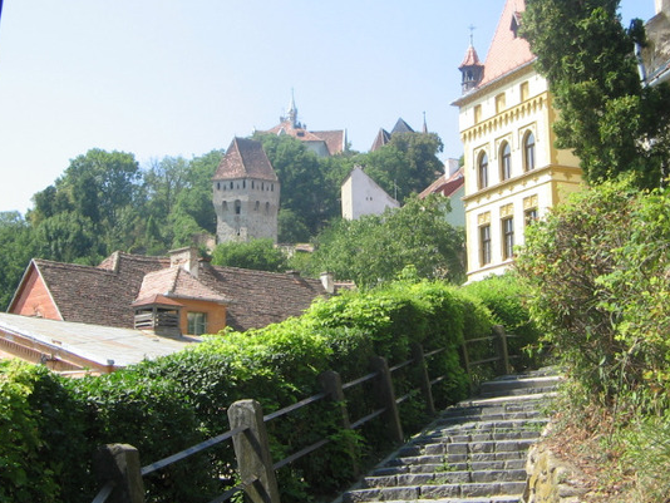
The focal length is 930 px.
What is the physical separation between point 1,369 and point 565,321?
550 cm

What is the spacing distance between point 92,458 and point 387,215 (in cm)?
5898

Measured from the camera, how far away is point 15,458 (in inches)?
223

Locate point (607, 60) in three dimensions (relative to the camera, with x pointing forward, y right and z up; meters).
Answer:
(26.31, 7.75, 5.42)

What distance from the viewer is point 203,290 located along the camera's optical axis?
35942mm

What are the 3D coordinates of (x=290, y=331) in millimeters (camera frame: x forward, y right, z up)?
(11523, -547, -989)

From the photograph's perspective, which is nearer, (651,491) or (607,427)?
(651,491)

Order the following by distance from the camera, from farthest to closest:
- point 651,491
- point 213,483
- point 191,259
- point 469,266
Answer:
1. point 469,266
2. point 191,259
3. point 213,483
4. point 651,491

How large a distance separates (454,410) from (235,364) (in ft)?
22.2

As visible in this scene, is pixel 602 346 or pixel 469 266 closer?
pixel 602 346

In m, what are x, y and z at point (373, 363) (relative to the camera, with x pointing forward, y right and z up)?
(13.48, 0.55, -1.61)

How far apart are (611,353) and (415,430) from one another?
6387 mm

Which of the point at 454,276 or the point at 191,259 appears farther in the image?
the point at 454,276

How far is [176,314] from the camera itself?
33.6 m

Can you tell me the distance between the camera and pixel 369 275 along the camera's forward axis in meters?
62.9

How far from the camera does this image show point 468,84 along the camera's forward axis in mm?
60624

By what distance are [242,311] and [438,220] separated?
27.8 meters

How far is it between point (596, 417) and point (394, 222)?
5596cm

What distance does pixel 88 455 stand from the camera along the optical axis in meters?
6.65

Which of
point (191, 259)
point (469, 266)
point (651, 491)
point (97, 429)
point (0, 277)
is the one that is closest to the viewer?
point (651, 491)

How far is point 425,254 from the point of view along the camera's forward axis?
61.4 metres

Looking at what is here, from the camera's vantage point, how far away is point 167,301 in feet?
109

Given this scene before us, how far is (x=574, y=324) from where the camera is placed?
924cm
